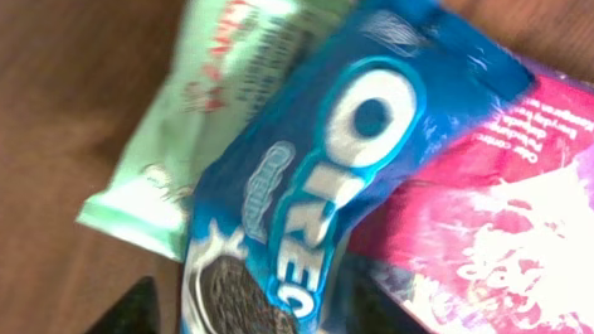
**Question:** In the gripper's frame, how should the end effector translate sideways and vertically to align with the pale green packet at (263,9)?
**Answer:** right: 0.7cm, then up: 5.9cm

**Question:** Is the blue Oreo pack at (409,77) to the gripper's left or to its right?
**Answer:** right

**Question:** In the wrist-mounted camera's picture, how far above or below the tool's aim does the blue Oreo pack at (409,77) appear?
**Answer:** up: 4.6cm

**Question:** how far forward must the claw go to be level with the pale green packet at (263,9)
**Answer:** about 8.0cm

